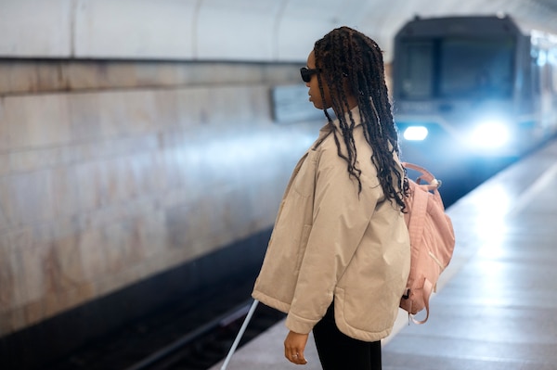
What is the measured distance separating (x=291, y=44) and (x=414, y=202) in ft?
35.5

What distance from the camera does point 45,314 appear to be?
779cm

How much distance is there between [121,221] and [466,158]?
19.7ft

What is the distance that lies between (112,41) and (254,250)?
4415 millimetres

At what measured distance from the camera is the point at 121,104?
900 centimetres

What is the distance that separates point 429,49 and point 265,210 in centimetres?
365

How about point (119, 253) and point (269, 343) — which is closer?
point (269, 343)

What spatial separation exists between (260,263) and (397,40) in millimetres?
4195

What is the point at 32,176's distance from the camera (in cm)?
768

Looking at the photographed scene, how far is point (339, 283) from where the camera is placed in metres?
2.32

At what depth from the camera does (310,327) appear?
2.27m

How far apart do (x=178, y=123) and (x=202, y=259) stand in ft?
6.17

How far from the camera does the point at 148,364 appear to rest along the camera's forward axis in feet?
24.3

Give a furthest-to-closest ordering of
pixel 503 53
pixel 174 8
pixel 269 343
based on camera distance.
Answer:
pixel 503 53 > pixel 174 8 > pixel 269 343

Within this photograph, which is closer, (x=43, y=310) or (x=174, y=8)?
(x=43, y=310)

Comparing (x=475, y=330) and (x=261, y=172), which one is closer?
(x=475, y=330)

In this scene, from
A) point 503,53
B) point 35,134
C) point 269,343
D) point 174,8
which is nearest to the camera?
point 269,343

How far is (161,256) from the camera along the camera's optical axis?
382 inches

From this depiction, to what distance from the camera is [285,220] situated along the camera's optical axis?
2350 mm

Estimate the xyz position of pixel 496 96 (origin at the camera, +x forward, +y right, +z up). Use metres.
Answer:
(11.96, 3.34, 1.35)

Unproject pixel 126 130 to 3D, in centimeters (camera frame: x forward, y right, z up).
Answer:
(909, -177, 64)

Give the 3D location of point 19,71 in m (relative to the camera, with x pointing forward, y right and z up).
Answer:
(7.70, -2.55, 1.12)

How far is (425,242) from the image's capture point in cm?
251
